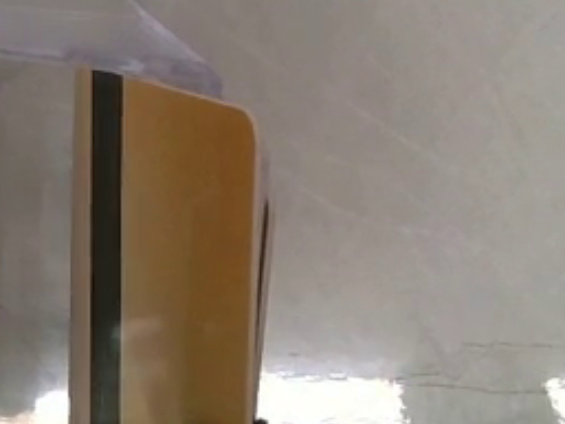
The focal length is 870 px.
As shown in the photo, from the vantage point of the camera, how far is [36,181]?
168mm

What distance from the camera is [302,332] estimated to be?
178mm

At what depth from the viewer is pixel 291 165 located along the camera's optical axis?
166mm

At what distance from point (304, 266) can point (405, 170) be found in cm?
2.8

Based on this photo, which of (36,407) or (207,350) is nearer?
(207,350)

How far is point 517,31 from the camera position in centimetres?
15.8

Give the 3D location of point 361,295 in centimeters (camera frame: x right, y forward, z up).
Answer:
(1.5, 17.5, -1.6)

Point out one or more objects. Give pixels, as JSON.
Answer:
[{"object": "orange-tan credit card", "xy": [174, 264]}]

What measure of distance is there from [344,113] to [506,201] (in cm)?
3.5

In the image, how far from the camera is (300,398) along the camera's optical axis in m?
0.182

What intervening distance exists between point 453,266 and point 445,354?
19mm

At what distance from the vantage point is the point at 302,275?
0.173 meters

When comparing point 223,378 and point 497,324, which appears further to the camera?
point 497,324

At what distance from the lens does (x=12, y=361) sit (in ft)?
0.593

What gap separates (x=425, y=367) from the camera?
0.589 feet

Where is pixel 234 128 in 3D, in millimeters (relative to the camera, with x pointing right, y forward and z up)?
(-5, 82, 8)

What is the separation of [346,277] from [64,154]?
60 mm
